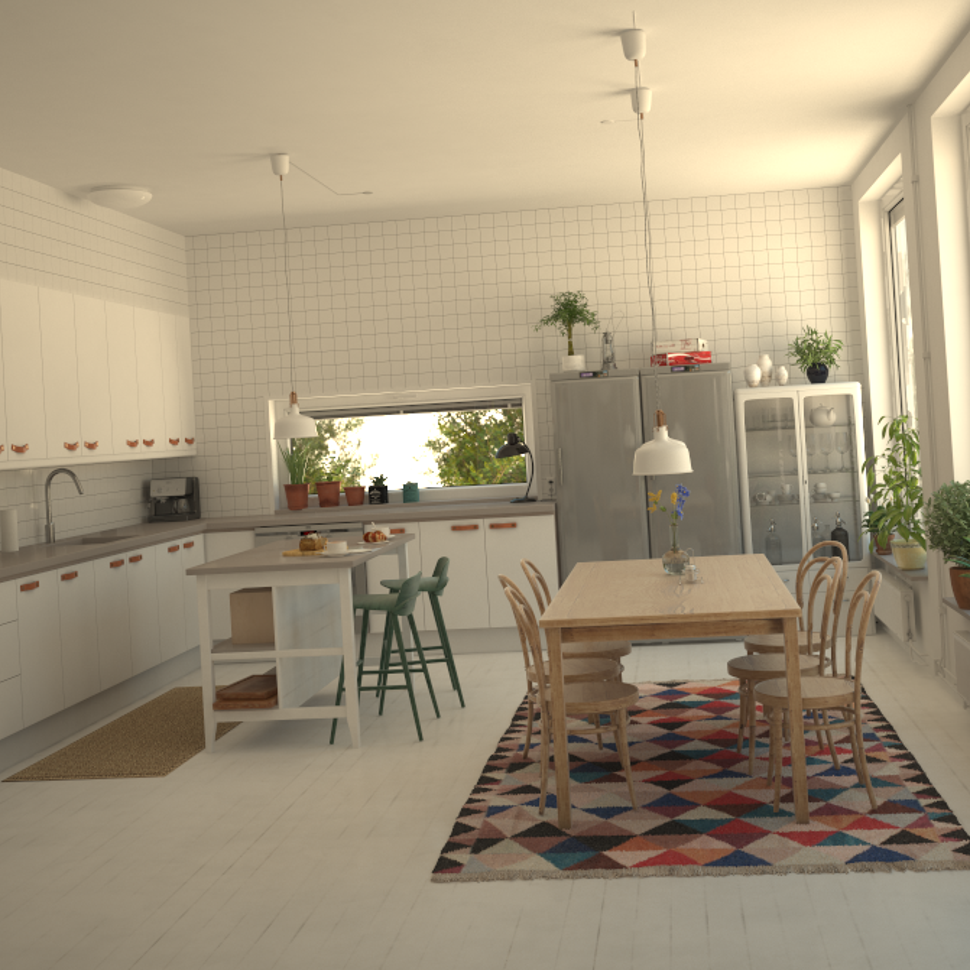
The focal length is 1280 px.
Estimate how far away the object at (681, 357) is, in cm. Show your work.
Opposite edges: (650, 360), (712, 357)
True size ~ 40.4 cm
Apparent size = sqrt((712 - 650)**2 + (360 - 357)**2) = 62 px
Depth = focal length * true size / apparent size = 1280 * 40.4 / 62 = 834.1 cm
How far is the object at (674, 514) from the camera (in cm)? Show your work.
Opposite edges: (676, 486), (677, 574)
True size ~ 37.9 cm
Apparent size = sqrt((677 - 676)**2 + (574 - 486)**2) = 88 px
Depth = focal length * true size / apparent size = 1280 * 37.9 / 88 = 551.3 cm
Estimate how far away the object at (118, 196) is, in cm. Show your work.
Opposite edges: (86, 193), (151, 199)
True size ~ 36.9 cm
Apparent size = sqrt((151 - 86)**2 + (199 - 193)**2) = 65 px
Depth = focal length * true size / apparent size = 1280 * 36.9 / 65 = 726.6 cm
